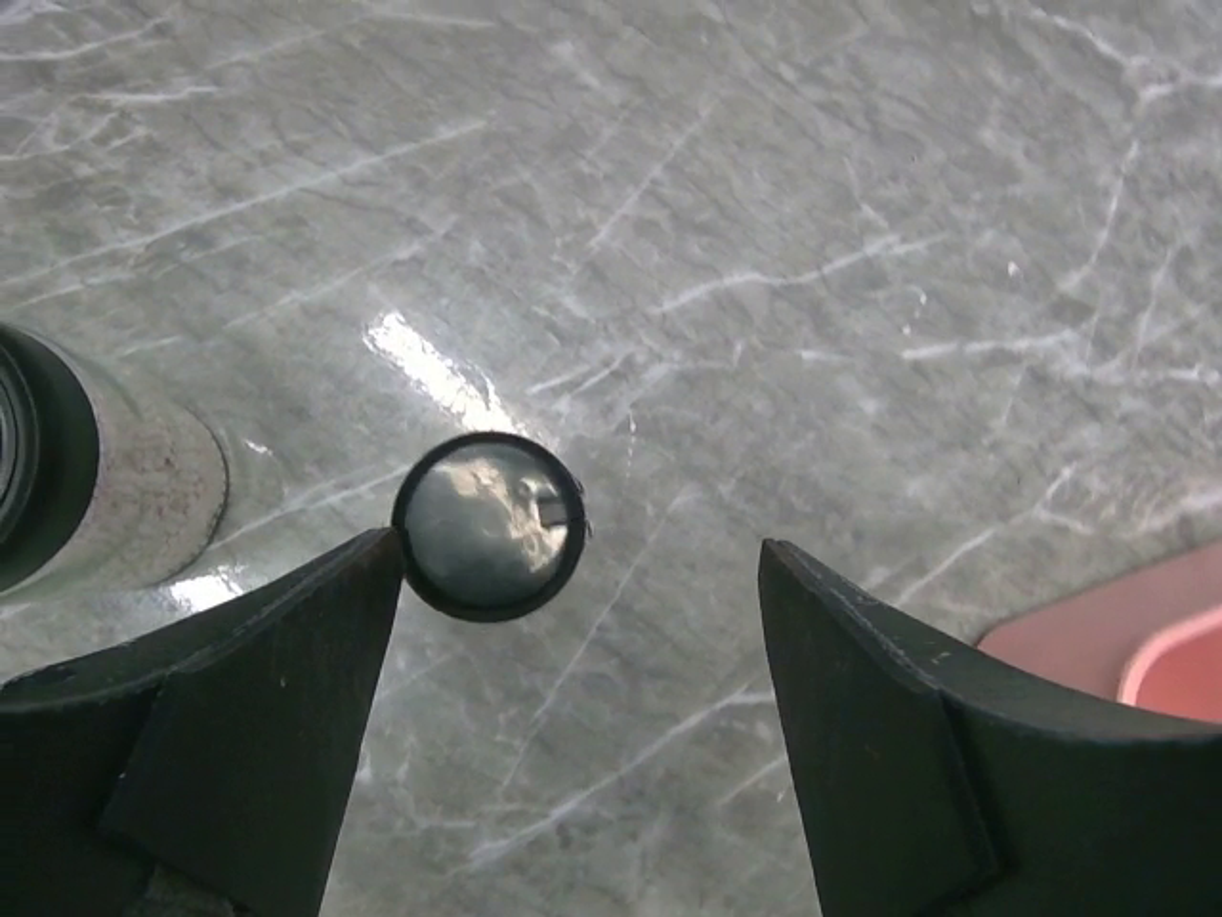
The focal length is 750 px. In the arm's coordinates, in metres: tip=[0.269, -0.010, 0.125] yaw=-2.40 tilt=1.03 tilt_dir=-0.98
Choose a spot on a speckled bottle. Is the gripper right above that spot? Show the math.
Speckled bottle: at (134, 490)
Where the gripper would land: (569, 552)
Error right in the image ≈ -0.100 m
Error up in the image ≈ 0.014 m
Image right, in the arm's axes = (cos(yaw), sin(yaw)) = (cos(-2.40), sin(-2.40)) = (-0.737, -0.675)
Image up, in the arm's axes = (-sin(yaw), cos(yaw)) = (0.675, -0.737)
Move = error right · image right + error up · image up = -0.100 · (-0.737, -0.675) + 0.014 · (0.675, -0.737) = (0.083, 0.057) m
Target = tip + move = (0.269, -0.010) + (0.083, 0.057) = (0.352, 0.047) m
Distance to move = √(0.083² + 0.057²) = 0.101 m
Lined up (within 0.02 m)? 0.101 ≥ 0.02, so no
